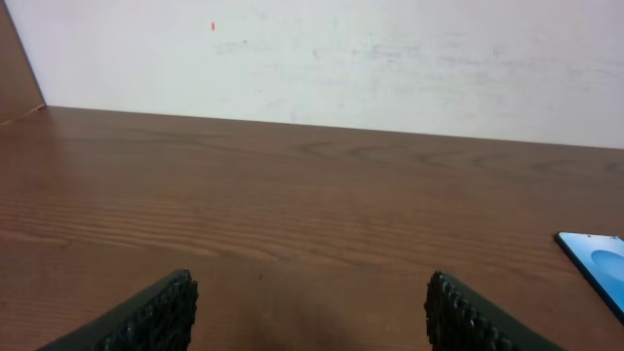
<question>my fingertips and the phone, less than 10 inches apart? Answer yes or no.</question>
<answer>No.</answer>
